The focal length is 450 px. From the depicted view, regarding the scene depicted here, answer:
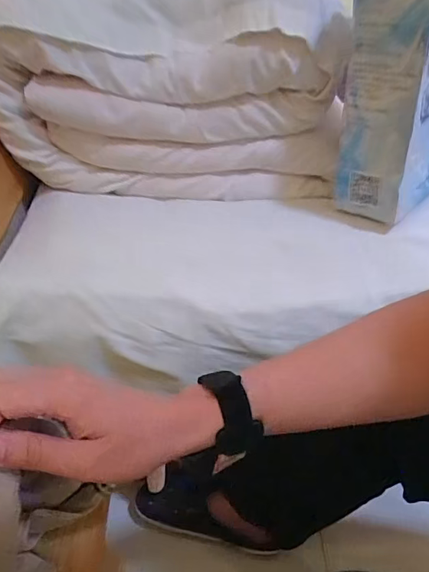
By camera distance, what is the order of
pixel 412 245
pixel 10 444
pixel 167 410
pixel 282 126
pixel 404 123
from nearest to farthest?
pixel 10 444
pixel 167 410
pixel 404 123
pixel 412 245
pixel 282 126

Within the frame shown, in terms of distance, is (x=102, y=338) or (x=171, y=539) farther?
(x=171, y=539)

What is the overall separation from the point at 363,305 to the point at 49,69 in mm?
495

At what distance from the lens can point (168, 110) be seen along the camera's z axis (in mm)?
646

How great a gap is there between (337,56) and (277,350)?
0.383m

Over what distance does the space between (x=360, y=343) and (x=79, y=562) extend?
0.270 m

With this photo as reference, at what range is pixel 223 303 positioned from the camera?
56.2 centimetres

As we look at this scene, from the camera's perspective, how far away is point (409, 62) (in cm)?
51.7

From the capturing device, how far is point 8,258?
1.840 ft

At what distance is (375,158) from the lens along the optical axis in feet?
1.866

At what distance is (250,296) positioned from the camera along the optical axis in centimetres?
56.8

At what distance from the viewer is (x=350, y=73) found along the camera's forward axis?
0.564 meters

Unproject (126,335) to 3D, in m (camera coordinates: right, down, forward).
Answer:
(-0.107, 0.063, 0.554)

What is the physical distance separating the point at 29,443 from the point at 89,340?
0.306 meters

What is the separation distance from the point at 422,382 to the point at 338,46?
0.466 m

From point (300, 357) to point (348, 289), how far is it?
0.874ft

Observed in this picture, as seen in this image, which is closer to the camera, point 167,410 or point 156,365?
point 167,410

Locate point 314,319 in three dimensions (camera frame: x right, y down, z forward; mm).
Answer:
(125, 44, 557)

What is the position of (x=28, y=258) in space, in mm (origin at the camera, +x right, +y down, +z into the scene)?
(-228, -30, 567)

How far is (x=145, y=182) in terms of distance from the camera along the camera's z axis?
0.691 metres

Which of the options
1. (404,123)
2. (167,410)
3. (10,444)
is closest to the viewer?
(10,444)

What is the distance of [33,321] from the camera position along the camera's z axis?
0.541 m
